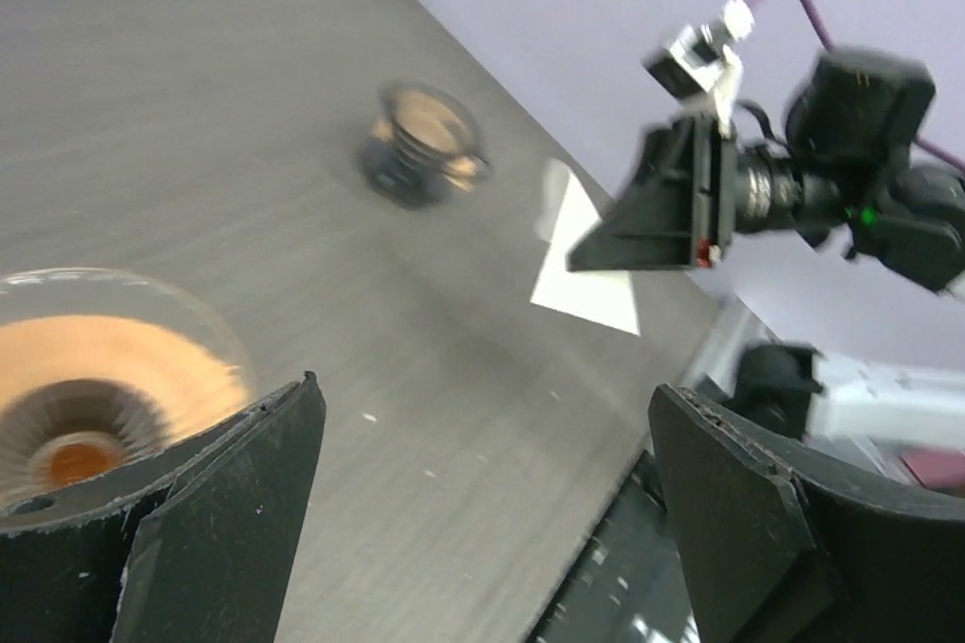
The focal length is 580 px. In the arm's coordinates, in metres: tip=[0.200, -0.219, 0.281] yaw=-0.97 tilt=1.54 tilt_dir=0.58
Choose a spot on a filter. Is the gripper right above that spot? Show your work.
Filter: pixel (93, 365)
Where the gripper would land: (266, 605)
Offset right in the image: about -0.109 m
Offset up in the image: about 0.050 m
Image right, in the arm's axes = (cos(yaw), sin(yaw)) = (cos(-0.97), sin(-0.97)) = (0.565, -0.825)
Image up, in the arm's axes = (-sin(yaw), cos(yaw)) = (0.825, 0.565)
Move = offset right * image right + offset up * image up = -0.109 * (0.565, -0.825) + 0.050 * (0.825, 0.565) = (-0.020, 0.118) m
New position = tip + move = (0.200, -0.219) + (-0.020, 0.118) = (0.180, -0.101) m
Length of the move = sqrt((-0.020)^2 + 0.118^2) = 0.120 m
Lined up (within 0.02 m)? 0.120 >= 0.02, so no
